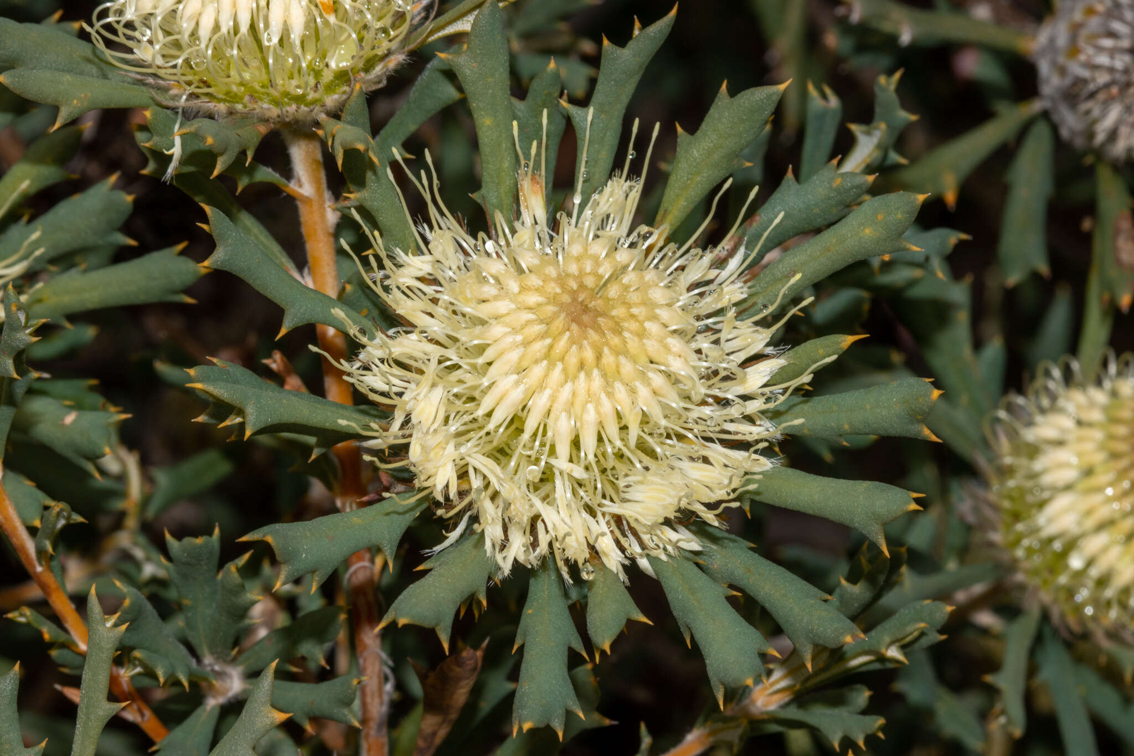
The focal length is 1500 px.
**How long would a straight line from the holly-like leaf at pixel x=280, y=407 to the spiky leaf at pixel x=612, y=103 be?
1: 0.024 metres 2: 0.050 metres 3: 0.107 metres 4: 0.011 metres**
2

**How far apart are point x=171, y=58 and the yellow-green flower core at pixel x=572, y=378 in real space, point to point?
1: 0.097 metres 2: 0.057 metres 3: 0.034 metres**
2

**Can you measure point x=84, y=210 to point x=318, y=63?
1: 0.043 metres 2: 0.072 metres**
1

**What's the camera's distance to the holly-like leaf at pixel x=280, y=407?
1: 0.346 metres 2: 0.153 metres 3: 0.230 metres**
2

